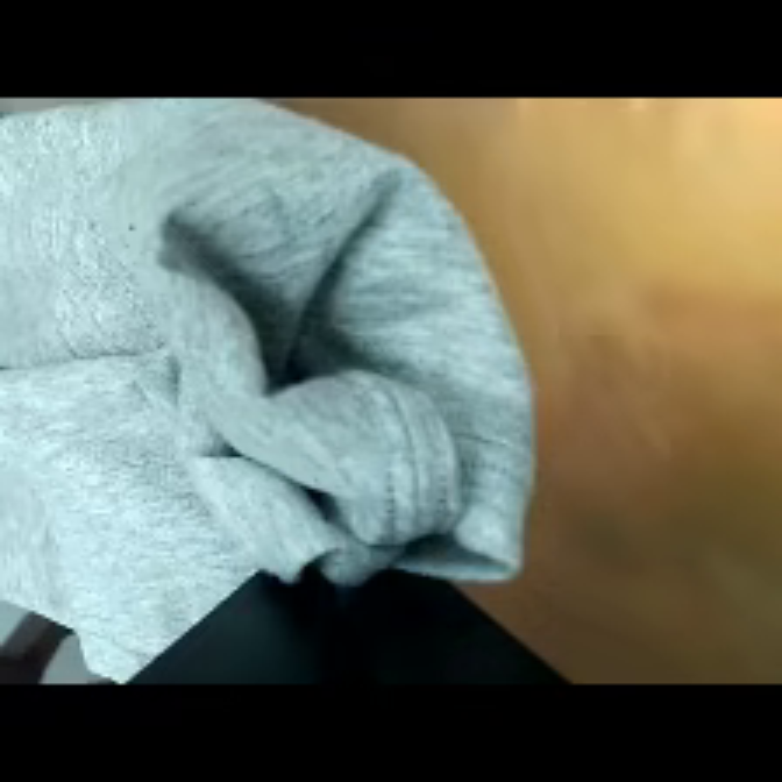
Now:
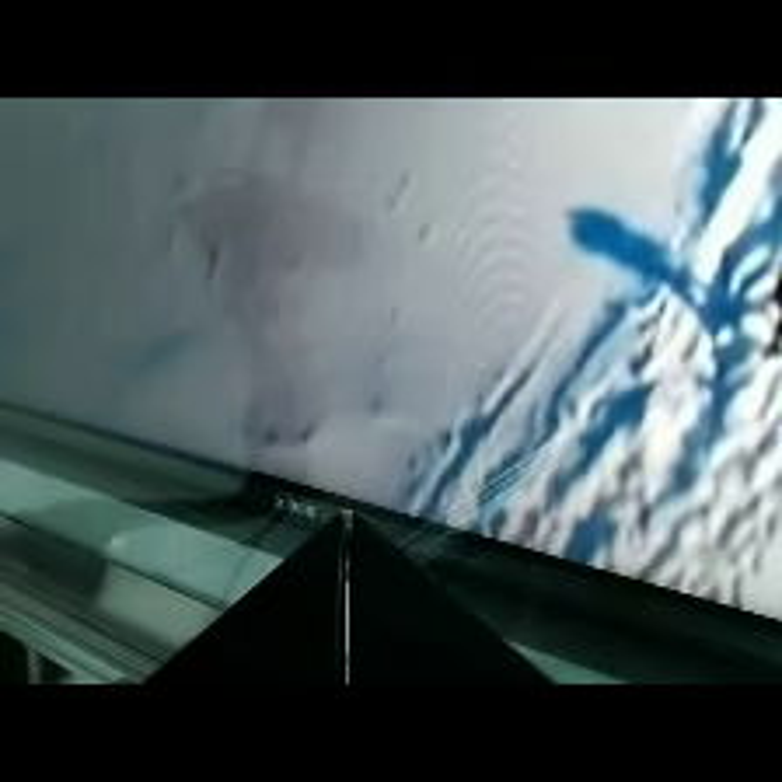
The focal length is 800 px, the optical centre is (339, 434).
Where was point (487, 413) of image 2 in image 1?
out of view
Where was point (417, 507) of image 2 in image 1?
out of view
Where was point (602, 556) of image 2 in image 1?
out of view
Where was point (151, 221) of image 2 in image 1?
out of view
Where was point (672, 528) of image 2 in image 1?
out of view
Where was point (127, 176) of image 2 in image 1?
out of view
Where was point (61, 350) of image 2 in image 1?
out of view
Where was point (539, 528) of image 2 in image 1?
out of view
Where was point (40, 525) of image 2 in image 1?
out of view
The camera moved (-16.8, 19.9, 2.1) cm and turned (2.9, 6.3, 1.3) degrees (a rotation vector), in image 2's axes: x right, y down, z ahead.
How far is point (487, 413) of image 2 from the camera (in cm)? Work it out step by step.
Match in image 1: out of view, so can't triangulate
Depth ~ 32.1 cm
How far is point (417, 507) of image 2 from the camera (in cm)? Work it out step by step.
Match in image 1: out of view, so can't triangulate
Depth ~ 35.6 cm
